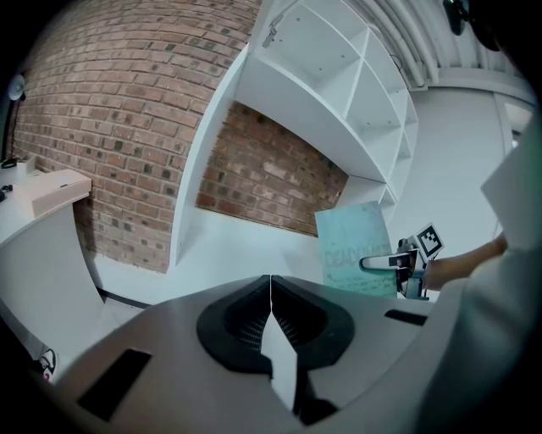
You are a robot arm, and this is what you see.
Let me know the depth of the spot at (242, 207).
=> 23.6 in
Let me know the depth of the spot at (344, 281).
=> 9.8 in
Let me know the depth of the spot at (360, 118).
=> 20.3 in
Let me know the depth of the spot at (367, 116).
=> 18.5 in
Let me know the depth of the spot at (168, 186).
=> 17.3 in
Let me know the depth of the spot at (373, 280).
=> 8.7 in
